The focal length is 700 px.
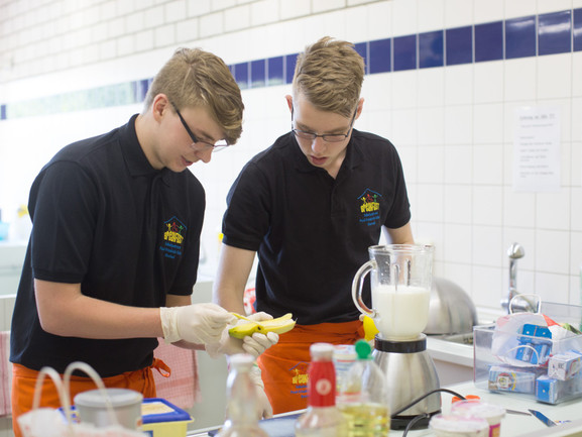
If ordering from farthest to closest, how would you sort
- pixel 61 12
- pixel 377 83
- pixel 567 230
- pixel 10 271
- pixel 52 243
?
1. pixel 61 12
2. pixel 10 271
3. pixel 377 83
4. pixel 567 230
5. pixel 52 243

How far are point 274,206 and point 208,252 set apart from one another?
8.93ft

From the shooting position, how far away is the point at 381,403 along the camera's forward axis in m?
1.26

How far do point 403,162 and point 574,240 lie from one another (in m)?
0.94

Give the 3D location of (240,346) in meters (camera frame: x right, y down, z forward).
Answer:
(-0.13, 0.32, 1.77)

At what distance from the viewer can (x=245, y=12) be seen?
4377mm

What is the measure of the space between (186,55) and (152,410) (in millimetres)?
863

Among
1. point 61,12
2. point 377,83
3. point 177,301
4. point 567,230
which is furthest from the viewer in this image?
point 61,12

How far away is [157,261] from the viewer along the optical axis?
190 cm

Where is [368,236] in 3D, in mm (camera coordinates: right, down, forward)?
(236, 55, 2139)

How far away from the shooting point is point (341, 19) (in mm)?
3744

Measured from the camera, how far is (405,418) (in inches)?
64.6

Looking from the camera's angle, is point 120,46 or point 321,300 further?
point 120,46

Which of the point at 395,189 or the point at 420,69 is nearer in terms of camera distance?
the point at 395,189

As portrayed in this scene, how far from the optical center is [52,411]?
45.9 inches

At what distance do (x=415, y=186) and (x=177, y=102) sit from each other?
1.95 metres

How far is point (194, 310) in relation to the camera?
5.33 ft

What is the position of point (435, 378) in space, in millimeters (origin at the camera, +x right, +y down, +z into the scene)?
(349, 388, 1698)

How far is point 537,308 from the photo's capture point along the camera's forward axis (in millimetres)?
2557

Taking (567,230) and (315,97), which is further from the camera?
(567,230)

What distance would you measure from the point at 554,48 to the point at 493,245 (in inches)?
34.9

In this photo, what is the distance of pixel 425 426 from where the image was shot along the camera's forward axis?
5.41 feet

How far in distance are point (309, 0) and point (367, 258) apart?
2.24 m
